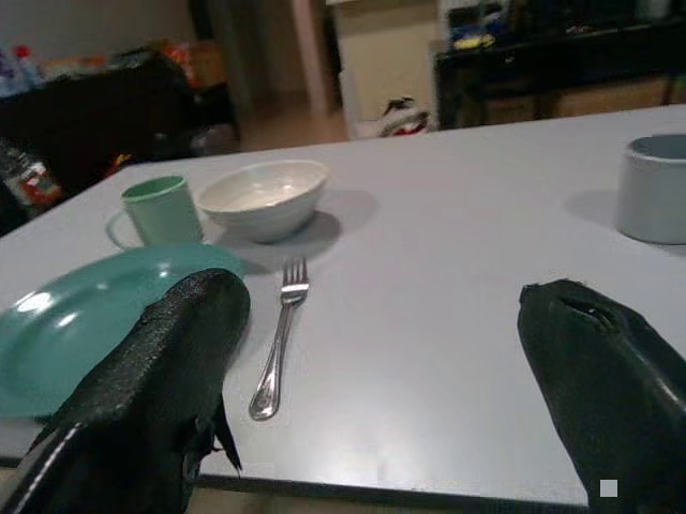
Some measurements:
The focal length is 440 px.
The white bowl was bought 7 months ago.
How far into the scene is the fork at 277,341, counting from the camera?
36.4 centimetres
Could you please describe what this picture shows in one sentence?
A pale tabletop holds a green plate, a green mug, a white bowl, a fork and a grey cup, with two dark gripper fingers in the foreground and a cluttered room behind.
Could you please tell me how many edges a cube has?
A cube has 12 edges.
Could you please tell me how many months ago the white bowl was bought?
The white bowl was bought 7 months ago.
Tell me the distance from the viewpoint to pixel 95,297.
44.9 centimetres
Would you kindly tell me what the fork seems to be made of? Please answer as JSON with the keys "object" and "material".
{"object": "fork", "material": "metal"}
